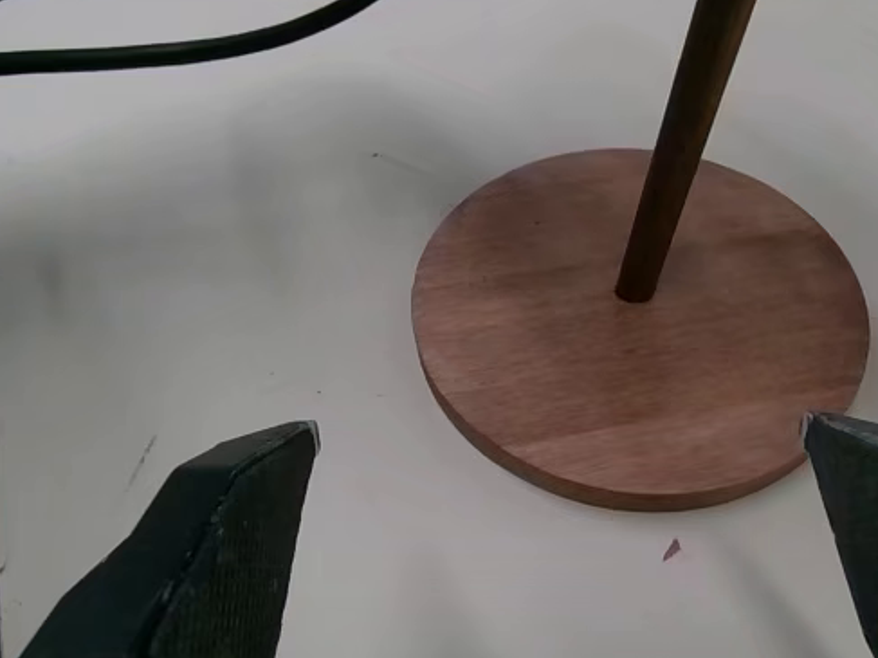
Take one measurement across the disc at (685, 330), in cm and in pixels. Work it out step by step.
Real size ≈ 13.8 cm
Edge pixels: (415, 330), (868, 330)
Apparent size = 868 − 415 = 453 px
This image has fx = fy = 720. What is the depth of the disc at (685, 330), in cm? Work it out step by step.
Depth = focal length × real size ÷ apparent size = 720 × 13.8 ÷ 453 = 21.9 cm
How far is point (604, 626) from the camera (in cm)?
17.4
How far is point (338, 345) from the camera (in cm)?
22.8
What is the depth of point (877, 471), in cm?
8.3
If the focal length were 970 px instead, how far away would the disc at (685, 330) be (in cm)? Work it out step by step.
Depth = focal length × real size ÷ apparent size = 970 × 13.8 ÷ 453 = 29.5 cm
